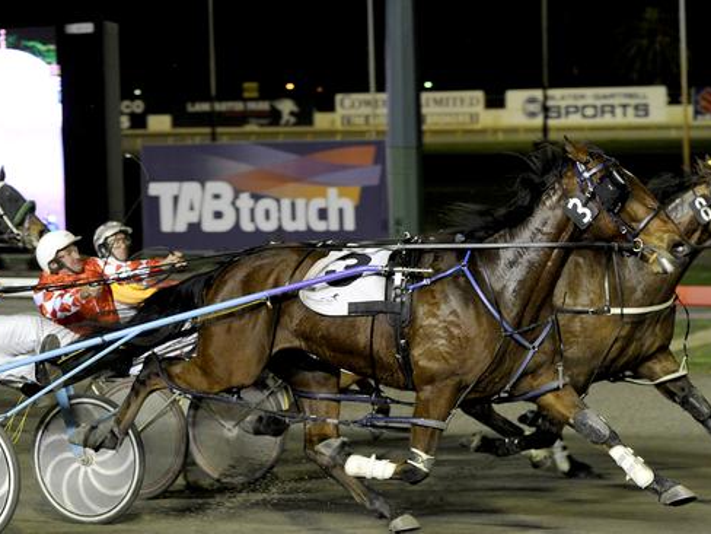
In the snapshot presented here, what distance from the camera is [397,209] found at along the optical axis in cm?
2277

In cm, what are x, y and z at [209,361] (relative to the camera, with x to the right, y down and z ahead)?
(-72, 46, 1312)

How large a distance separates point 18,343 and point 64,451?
0.58 meters

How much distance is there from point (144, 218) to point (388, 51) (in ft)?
21.9

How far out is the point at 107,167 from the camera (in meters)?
28.0

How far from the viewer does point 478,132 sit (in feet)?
262

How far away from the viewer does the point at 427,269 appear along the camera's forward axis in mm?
12576

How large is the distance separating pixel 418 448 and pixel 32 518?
2316 millimetres

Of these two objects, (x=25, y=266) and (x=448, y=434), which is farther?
(x=25, y=266)

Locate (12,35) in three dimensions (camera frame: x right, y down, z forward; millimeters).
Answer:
(-3645, -2453, 28485)

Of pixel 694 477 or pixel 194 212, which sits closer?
pixel 694 477

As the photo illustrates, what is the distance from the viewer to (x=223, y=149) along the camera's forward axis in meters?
27.9

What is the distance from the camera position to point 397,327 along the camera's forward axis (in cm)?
1244

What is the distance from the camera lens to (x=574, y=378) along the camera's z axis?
1363 centimetres

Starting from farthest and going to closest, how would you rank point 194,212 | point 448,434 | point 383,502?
point 194,212
point 448,434
point 383,502

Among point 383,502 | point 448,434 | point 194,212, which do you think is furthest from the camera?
point 194,212

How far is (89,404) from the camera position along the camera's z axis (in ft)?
43.8

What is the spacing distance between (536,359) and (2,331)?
2646mm

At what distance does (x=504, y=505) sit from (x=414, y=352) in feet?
5.13

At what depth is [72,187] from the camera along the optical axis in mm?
28000

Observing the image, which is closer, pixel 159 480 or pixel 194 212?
pixel 159 480

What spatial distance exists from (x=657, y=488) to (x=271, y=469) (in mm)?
3425

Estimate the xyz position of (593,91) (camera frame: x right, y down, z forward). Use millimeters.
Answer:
(6735, -4964, 75912)
